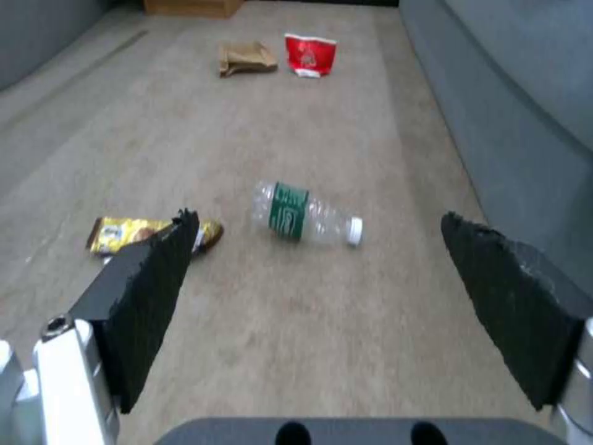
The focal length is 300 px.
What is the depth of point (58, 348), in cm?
6.1
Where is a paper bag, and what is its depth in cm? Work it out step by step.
Location: (246, 59)
Endpoints: (219, 61), (273, 55)
Span in the image = √((273 - 219)² + (61 - 55)²) = 54 px
Actual span ≈ 16.9 cm
Depth = focal length · actual span / span in the image = 300 · 16.9 / 54 = 93.9 cm
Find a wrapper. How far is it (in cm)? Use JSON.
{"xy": [123, 231], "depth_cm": 48.9}
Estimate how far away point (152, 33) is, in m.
1.24
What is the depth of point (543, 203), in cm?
38.3
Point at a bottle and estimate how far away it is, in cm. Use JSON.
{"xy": [303, 212], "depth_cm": 46.2}
